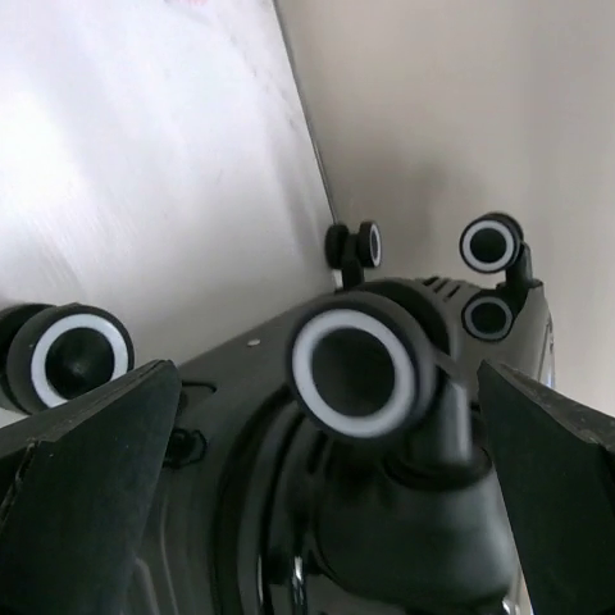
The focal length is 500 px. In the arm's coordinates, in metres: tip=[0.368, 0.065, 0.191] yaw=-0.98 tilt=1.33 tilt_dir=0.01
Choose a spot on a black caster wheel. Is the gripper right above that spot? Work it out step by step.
Black caster wheel: at (40, 355)
Where the gripper would land: (19, 364)
Offset right in the picture ≈ 0.005 m
Offset up in the picture ≈ 0.004 m
Picture right, in the arm's axes = (cos(yaw), sin(yaw)) = (cos(-0.98), sin(-0.98)) = (0.557, -0.830)
Picture up, in the arm's axes = (-sin(yaw), cos(yaw)) = (0.830, 0.557)
Move = offset right * picture right + offset up * picture up = 0.005 * (0.557, -0.830) + 0.004 * (0.830, 0.557) = (0.006, -0.002) m
Goal = tip + move = (0.368, 0.065) + (0.006, -0.002) = (0.374, 0.063) m
Length of the move = sqrt(0.006^2 + (-0.002)^2) = 0.006 m
Lined up (within 0.02 m)? 0.006 < 0.02, so yes
